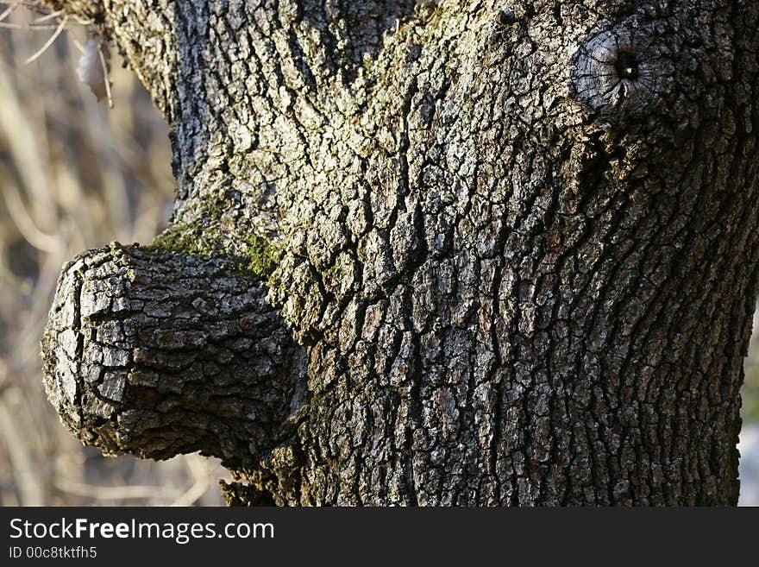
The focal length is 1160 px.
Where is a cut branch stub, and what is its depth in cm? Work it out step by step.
Position in the image: (166, 356)
Edge pixels: (51, 315), (291, 400)
Size in the image = √((291 − 51)² + (400 − 315)²) = 255 px
Actual size ≈ 22.8 cm
Distance from the camera = focal length × actual size ÷ size in the image = 1160 × 22.8 ÷ 255 = 103.7 cm
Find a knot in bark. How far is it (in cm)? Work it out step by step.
Position in the image: (623, 72)
Edge pixels: (573, 86), (668, 59)
Size in the image = √((668 − 573)² + (86 − 59)²) = 99 px
Actual size ≈ 8.2 cm
Distance from the camera = focal length × actual size ÷ size in the image = 1160 × 8.2 ÷ 99 = 96.1 cm
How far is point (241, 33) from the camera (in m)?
1.131
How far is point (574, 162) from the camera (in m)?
0.981
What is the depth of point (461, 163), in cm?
101.2
